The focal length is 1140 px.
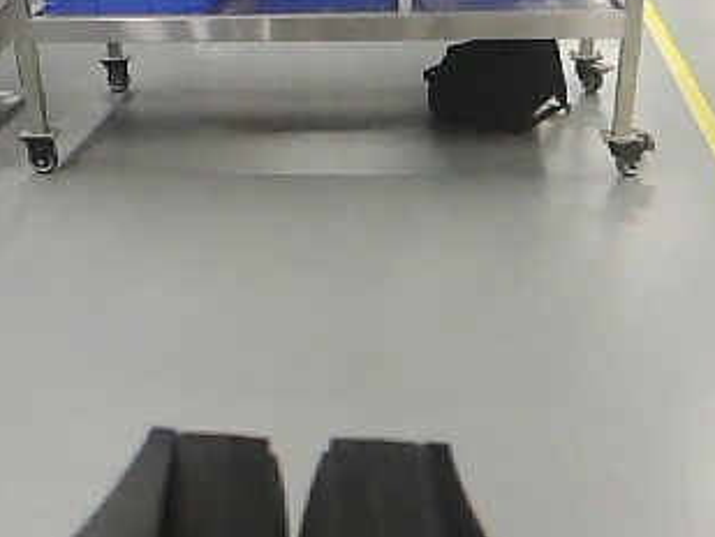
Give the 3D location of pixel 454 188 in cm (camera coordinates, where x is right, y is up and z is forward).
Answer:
(21.7, 18.0, 259.9)

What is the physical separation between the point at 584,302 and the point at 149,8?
122.6cm

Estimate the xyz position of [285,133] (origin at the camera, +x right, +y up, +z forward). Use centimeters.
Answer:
(-18.5, 35.1, 295.2)

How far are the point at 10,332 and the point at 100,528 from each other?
2026 mm

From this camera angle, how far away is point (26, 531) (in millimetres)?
1535

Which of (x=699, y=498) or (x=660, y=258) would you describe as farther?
(x=660, y=258)

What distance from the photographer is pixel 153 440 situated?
11.2 cm

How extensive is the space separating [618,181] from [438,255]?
0.570 m

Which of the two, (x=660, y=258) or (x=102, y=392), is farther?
(x=660, y=258)

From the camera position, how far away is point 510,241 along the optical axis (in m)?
2.355

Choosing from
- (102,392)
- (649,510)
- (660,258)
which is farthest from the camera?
(660,258)

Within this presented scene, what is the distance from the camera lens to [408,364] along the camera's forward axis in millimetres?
1924

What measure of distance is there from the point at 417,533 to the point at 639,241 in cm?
232.6

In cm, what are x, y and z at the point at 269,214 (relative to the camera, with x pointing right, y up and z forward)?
(-19.1, 11.9, 248.8)

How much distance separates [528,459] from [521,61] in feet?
4.898

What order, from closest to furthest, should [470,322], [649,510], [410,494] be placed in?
[410,494]
[649,510]
[470,322]

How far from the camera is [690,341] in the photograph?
1992mm

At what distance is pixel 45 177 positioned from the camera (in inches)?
106.62

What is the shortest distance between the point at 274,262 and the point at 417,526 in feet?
7.151

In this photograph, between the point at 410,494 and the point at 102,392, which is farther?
the point at 102,392

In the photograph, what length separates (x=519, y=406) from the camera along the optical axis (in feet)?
5.929

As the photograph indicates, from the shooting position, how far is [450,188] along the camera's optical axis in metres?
2.600

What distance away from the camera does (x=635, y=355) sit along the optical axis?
195.0cm
